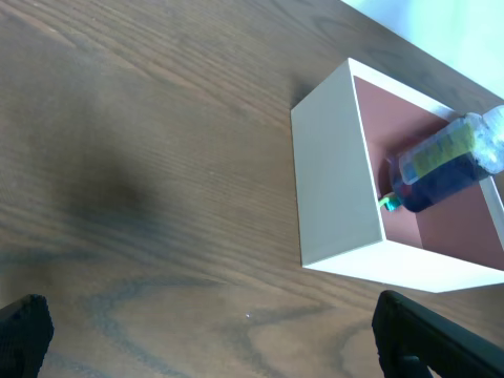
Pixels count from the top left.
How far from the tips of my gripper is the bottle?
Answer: 14.8 in.
